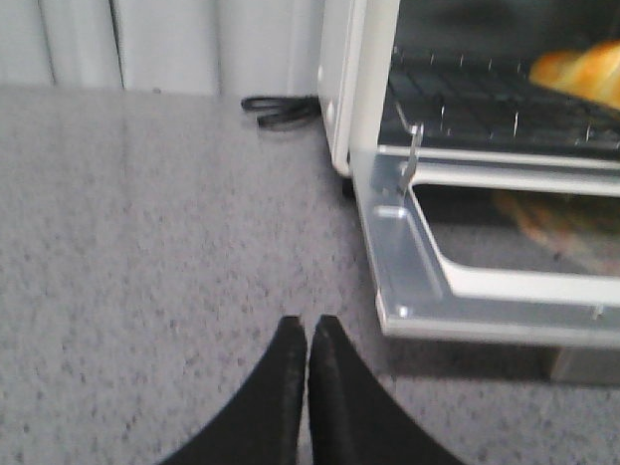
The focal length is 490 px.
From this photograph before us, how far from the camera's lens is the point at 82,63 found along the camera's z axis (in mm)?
539

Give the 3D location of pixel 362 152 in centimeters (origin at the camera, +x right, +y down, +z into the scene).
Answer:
(3.4, -5.1, 30.9)

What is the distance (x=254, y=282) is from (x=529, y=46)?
0.406m

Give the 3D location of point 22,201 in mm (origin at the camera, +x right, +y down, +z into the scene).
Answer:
(-181, -20, 309)

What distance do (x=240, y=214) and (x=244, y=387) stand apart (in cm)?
23.9

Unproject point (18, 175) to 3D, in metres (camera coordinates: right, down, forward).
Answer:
(-0.203, -0.040, 0.341)

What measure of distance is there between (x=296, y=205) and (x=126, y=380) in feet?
0.549

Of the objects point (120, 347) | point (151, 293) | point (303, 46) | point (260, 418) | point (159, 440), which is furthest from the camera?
point (303, 46)

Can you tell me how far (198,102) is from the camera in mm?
535

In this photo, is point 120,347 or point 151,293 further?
point 151,293

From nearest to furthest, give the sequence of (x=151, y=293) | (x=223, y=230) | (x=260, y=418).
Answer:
(x=260, y=418) < (x=151, y=293) < (x=223, y=230)

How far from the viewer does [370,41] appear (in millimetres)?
273

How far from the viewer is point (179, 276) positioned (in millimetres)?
251

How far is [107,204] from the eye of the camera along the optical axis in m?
0.312

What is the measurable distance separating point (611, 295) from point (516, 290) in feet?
0.133

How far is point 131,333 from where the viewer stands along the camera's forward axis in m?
0.214

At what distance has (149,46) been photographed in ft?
1.745

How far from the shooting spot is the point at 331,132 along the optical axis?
1.067 feet

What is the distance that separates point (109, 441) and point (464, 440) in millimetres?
123

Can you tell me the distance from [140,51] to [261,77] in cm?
13.4

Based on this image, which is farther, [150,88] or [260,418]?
[150,88]

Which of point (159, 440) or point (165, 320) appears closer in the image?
point (159, 440)

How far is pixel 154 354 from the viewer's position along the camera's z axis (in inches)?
8.04
